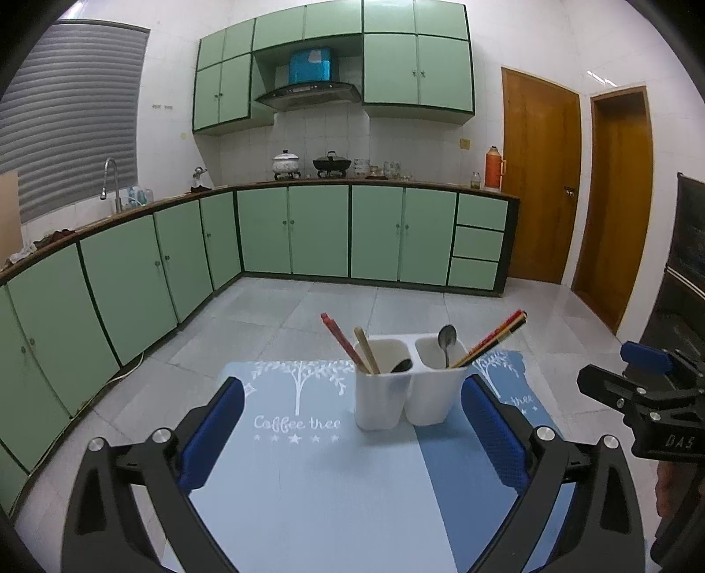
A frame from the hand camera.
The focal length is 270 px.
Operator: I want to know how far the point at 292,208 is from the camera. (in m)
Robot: 1.89m
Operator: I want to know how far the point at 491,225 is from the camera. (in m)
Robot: 1.66m
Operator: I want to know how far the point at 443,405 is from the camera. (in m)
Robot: 0.35m
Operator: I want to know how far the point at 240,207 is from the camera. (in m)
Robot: 1.95m
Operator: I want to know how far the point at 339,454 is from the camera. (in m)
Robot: 0.33m
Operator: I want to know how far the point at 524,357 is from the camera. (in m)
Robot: 1.26m
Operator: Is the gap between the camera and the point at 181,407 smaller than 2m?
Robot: Yes
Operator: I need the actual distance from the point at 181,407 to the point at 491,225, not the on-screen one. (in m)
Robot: 2.11m
